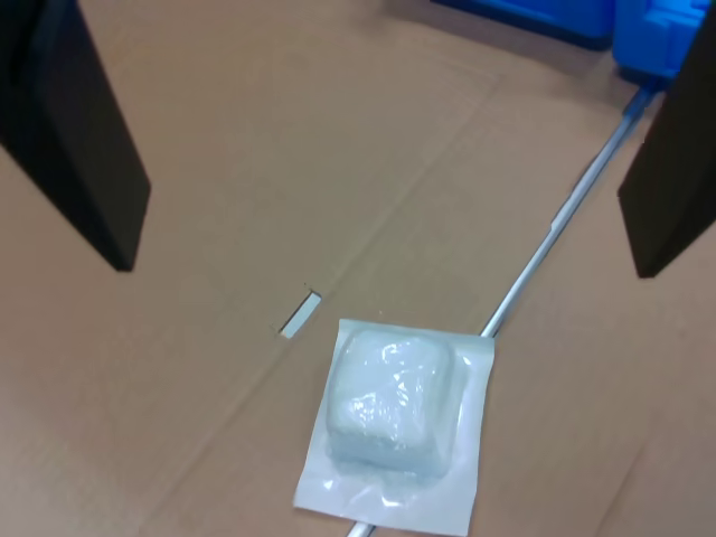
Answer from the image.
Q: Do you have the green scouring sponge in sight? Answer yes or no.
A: no
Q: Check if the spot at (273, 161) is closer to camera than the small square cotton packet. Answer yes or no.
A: no
